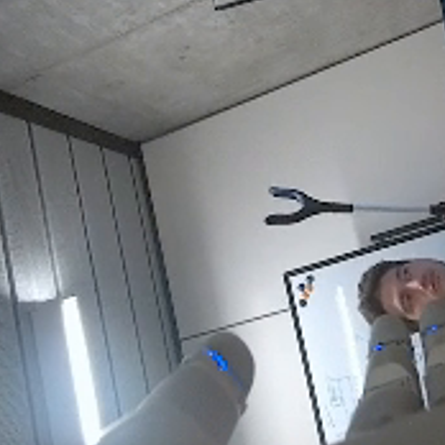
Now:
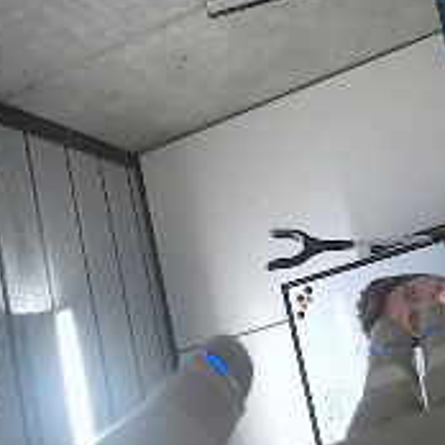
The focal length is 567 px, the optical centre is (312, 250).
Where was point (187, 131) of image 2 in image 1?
[189, 121]
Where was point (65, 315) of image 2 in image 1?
[70, 303]
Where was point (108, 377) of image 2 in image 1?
[113, 366]
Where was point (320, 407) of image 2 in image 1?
[323, 398]
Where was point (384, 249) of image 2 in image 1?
[383, 238]
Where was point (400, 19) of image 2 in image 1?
[401, 8]
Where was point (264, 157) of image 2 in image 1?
[266, 146]
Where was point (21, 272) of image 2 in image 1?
[26, 260]
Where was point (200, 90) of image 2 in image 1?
[203, 80]
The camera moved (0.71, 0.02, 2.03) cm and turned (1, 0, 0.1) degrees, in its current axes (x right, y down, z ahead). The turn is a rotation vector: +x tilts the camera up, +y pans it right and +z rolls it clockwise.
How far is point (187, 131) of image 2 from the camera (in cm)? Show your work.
Same point in image 1: (189, 121)
Lens distortion: small, but non-square pixels can throw off triangulation
Depth ≈ 259.0 cm
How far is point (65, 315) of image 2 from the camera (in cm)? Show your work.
Same point in image 1: (70, 303)
Lens distortion: small, but non-square pixels can throw off triangulation
Depth ≈ 184.6 cm
